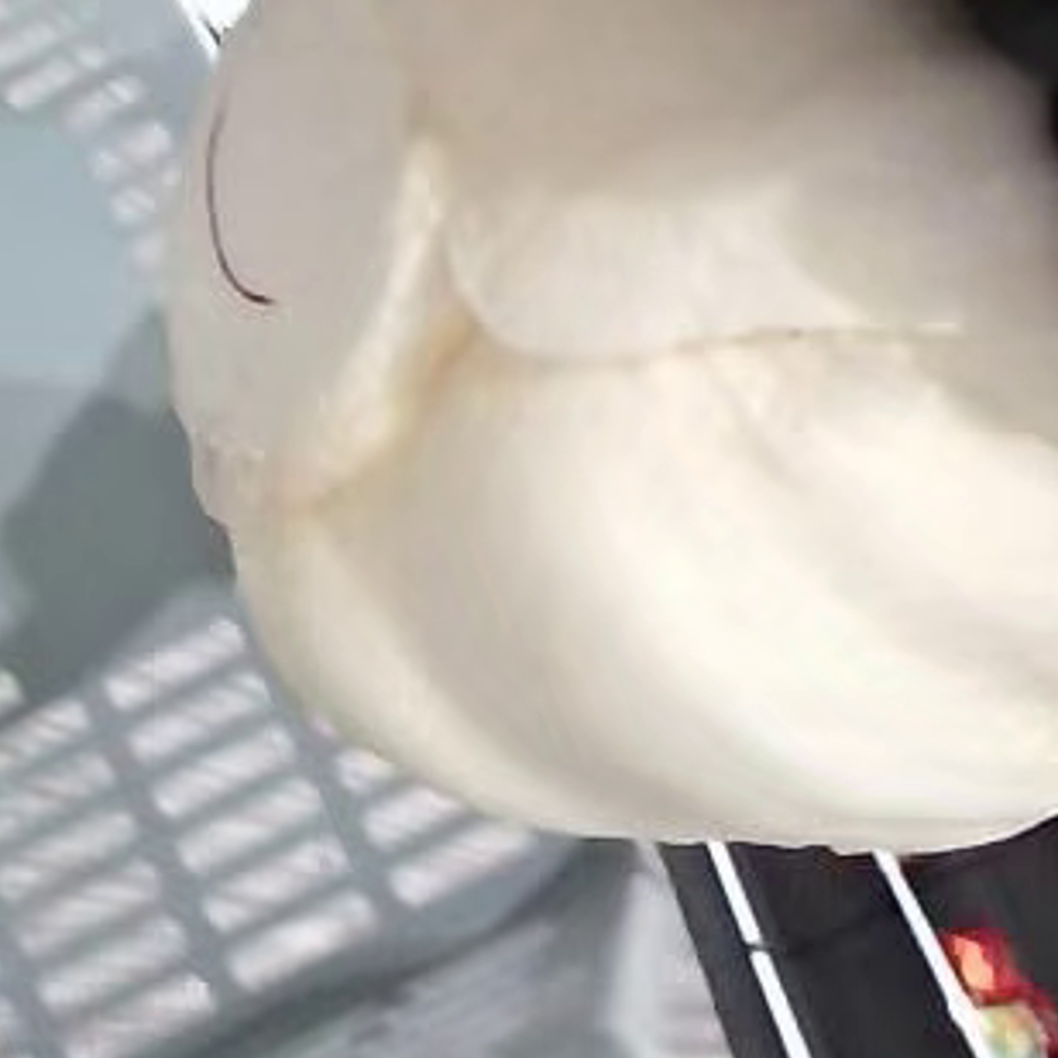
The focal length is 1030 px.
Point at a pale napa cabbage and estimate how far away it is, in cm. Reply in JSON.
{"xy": [674, 379], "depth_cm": 7.8}
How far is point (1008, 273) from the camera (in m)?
0.08
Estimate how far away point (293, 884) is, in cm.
23.3
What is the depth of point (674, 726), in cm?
8.4
